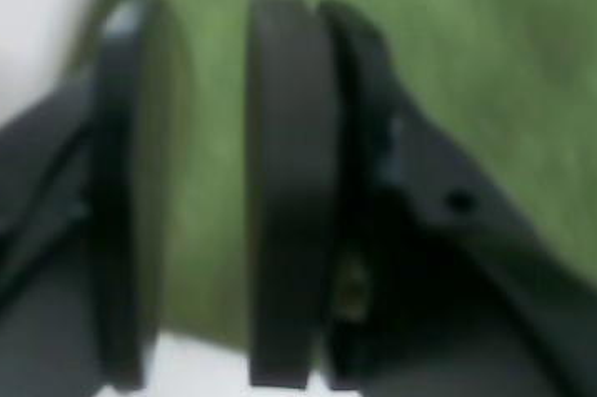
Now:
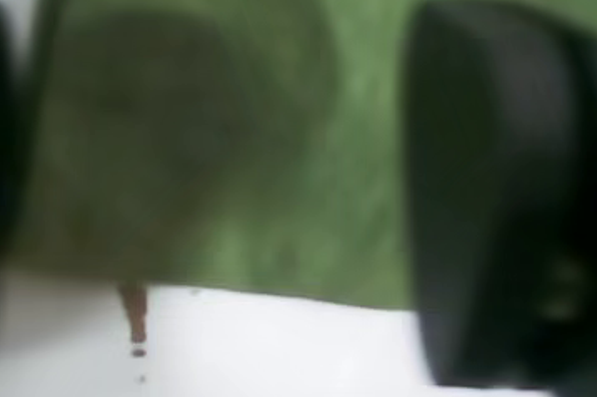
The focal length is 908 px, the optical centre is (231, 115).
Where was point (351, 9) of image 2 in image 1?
hidden
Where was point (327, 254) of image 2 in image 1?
hidden
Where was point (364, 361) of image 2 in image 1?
out of view
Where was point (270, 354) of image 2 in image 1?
out of view
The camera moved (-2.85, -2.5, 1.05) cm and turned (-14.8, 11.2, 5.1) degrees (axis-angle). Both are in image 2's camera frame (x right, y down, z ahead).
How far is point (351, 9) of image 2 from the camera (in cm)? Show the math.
In image 1: hidden, so can't triangulate
Estimated depth ≈ 13.2 cm
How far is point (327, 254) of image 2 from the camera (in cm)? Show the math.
In image 1: hidden, so can't triangulate
Estimated depth ≈ 13.4 cm
